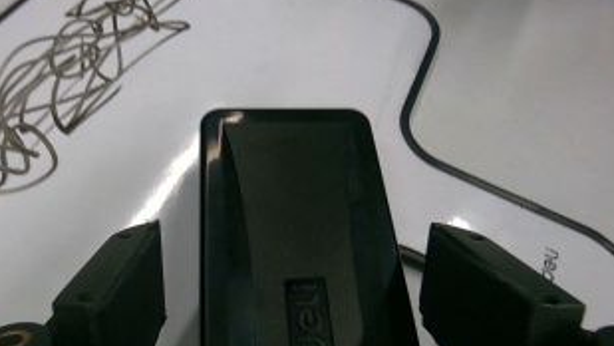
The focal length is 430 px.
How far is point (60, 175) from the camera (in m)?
0.14
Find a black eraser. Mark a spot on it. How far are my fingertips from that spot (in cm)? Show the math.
Where the fingertips would meet: at (293, 253), depth ≈ 11.4 cm
Black eraser: at (301, 285), depth ≈ 10.0 cm
Forward = object depth − fingertip depth = 10.0 − 11.4 = -1.4 cm
Right of the fingertips ≈ 0.1 cm
Down from the fingertips ≈ 0.6 cm
Straight-line distance = √(forward² + right² + down²) = √((-1.4)² + 0.1² + 0.6²) = 1.5 cm
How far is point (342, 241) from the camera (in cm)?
10.6
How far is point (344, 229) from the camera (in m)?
0.11
